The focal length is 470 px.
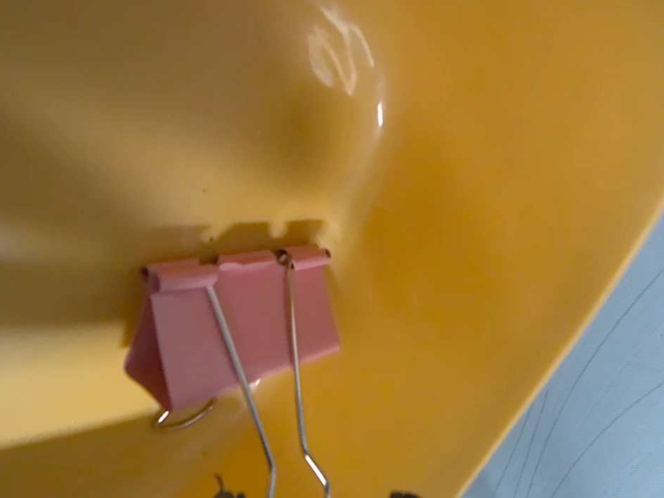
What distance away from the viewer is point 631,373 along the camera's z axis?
1.622 feet

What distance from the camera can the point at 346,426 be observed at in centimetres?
13.1

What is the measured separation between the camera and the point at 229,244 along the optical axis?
0.351 ft

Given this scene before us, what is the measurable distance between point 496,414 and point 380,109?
0.071 m

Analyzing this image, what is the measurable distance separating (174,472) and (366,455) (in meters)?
0.055

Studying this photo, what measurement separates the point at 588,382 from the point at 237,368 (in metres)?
0.521

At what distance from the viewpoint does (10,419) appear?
92 mm

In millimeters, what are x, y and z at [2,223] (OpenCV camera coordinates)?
(-51, -4, 72)

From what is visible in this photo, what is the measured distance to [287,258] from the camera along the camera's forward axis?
0.115 m

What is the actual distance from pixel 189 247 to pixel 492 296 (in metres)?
0.067

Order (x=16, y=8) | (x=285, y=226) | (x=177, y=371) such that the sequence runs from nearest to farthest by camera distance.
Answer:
1. (x=16, y=8)
2. (x=177, y=371)
3. (x=285, y=226)

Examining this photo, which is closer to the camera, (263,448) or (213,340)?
(213,340)

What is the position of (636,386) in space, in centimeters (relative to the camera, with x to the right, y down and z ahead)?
(31.2, 13.2, 49.2)

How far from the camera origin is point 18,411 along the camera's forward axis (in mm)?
92

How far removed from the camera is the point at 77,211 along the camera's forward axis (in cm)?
7.9

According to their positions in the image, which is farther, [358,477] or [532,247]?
[358,477]

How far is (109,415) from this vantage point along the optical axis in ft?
0.361

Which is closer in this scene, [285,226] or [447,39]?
[447,39]

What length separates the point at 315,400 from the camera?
0.446 ft

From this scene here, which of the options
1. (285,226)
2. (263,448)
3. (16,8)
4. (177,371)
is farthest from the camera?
(263,448)

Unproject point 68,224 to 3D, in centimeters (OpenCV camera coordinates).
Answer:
(-4.5, -0.4, 7.9)

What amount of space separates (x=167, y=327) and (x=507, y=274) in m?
0.072

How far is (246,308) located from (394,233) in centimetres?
4.1
